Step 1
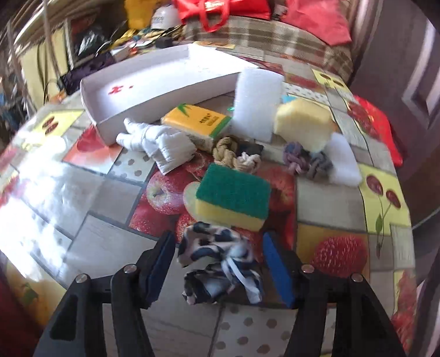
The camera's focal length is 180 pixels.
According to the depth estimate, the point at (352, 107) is 32 centimeters from the camera.
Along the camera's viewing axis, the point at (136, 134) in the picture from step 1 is 16 centimeters out.
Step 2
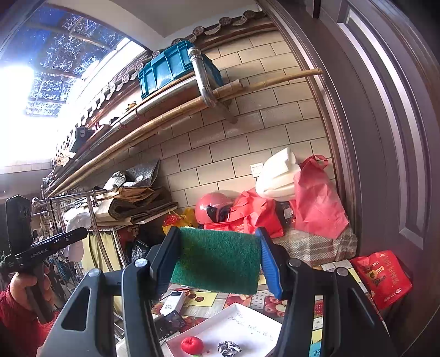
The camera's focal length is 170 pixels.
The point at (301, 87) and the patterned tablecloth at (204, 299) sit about 135 centimeters from each other.
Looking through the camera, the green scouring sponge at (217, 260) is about 10 centimeters away.
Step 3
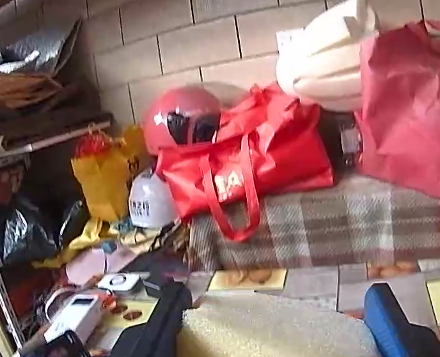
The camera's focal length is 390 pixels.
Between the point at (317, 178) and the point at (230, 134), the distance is 22 centimeters.
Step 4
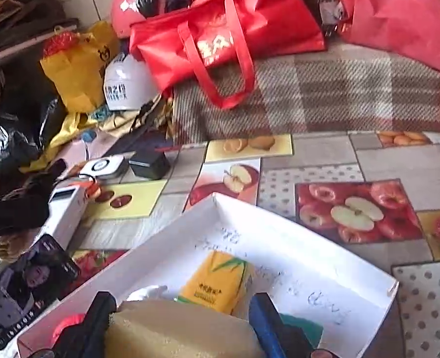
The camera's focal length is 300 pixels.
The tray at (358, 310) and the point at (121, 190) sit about 43 centimeters from each other.
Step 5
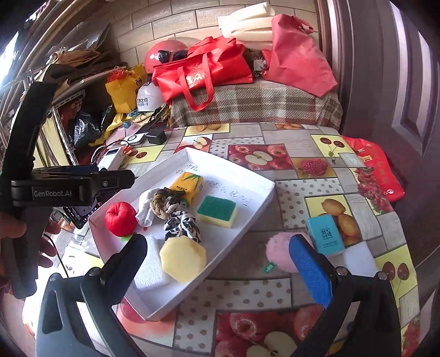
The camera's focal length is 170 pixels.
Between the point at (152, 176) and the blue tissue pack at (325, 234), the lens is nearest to the blue tissue pack at (325, 234).
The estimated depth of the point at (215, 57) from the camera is 50 centimeters.
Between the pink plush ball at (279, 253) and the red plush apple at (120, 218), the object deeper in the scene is the red plush apple.
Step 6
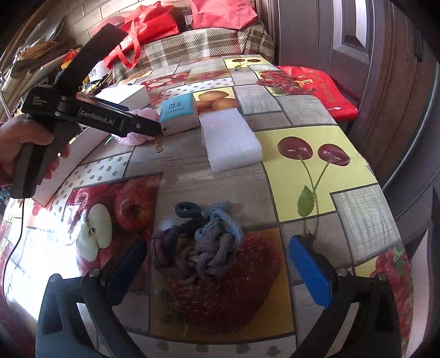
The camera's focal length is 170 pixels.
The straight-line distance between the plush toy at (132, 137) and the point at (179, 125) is 6 centimeters.
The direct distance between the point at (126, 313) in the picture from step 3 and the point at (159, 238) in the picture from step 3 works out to 33 centimeters.
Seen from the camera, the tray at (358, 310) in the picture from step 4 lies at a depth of 25 centimeters.
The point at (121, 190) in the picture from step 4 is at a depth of 53 centimeters.
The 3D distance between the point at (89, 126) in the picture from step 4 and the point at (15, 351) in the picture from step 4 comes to 72 centimeters.
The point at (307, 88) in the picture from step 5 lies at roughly 48 centimeters from the camera.
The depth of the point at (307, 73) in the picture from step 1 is 41 centimeters.
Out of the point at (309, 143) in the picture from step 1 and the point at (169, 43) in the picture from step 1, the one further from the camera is the point at (169, 43) in the picture from step 1.
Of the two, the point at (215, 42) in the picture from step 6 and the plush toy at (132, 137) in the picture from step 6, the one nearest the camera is the plush toy at (132, 137) in the picture from step 6.
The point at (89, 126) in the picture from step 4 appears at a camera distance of 86 centimeters.
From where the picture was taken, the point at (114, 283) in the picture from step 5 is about 6 centimeters away.
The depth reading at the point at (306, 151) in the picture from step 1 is 18 centimeters.
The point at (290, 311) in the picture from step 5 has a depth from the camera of 17 centimeters.
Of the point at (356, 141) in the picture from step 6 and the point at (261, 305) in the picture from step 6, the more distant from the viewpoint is the point at (356, 141) in the picture from step 6.
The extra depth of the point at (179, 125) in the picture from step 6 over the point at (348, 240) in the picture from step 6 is 10 centimeters.
